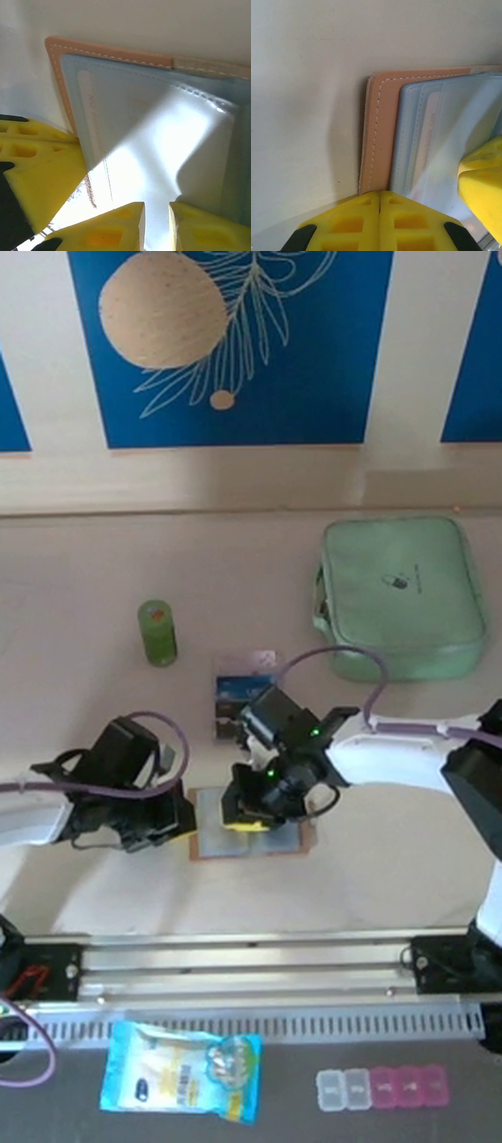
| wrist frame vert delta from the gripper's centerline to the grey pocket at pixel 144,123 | up: 0.04 m |
